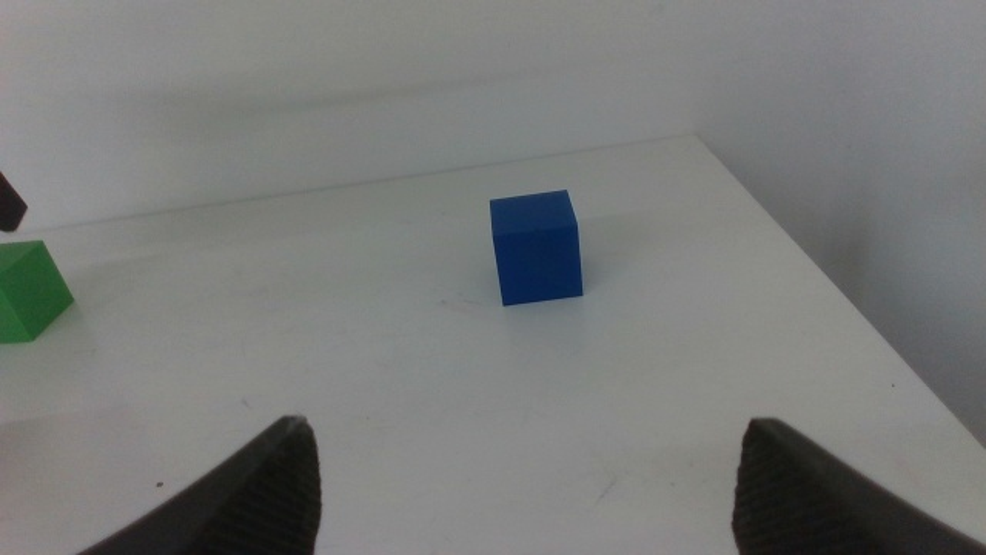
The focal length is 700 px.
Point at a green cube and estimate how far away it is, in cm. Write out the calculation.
Location: (36, 298)
Edge pixels: (36, 241), (36, 335)
Span in pixels = 335 - 241 = 94 px
Physical span ~ 6.5 cm
Distance from the camera = focal length * physical span / span in pixels = 700 * 6.5 / 94 = 48.4 cm
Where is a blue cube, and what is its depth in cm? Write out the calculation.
Location: (535, 225)
Edge pixels: (530, 194), (544, 300)
Span in pixels = sqrt((544 - 530)**2 + (300 - 194)**2) = 107 px
Physical span ~ 6.9 cm
Distance from the camera = focal length * physical span / span in pixels = 700 * 6.9 / 107 = 45.1 cm
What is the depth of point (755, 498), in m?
0.110
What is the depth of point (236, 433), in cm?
36.5
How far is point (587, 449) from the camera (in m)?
0.325
